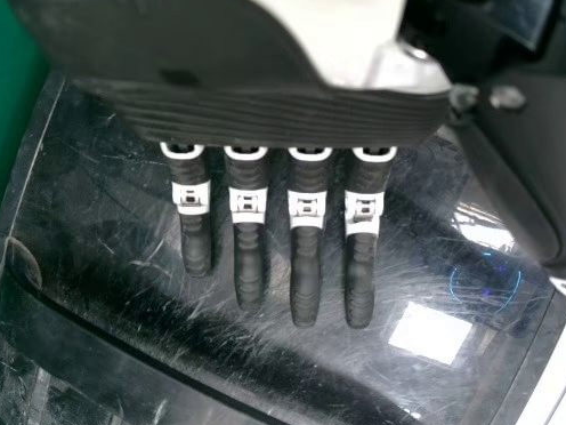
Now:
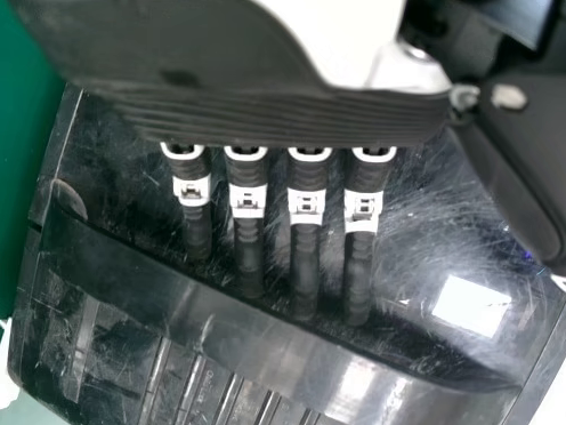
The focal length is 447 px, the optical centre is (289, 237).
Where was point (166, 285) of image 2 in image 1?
[119, 366]
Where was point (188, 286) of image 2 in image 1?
[142, 369]
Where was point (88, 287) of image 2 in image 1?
[42, 361]
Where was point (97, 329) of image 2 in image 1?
[51, 390]
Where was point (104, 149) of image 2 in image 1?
[59, 211]
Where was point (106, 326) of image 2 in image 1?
[60, 388]
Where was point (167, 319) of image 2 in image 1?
[120, 400]
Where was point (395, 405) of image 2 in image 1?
out of view
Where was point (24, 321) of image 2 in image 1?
out of view
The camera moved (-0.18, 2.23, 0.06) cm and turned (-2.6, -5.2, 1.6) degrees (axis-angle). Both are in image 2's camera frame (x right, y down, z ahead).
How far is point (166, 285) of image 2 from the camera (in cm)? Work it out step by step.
Same point in image 1: (119, 366)
Lens distortion: too large to triangulate
Estimated depth ≈ 14.3 cm
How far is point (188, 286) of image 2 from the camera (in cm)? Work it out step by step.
Same point in image 1: (142, 369)
Lens distortion: too large to triangulate
Estimated depth ≈ 14.1 cm
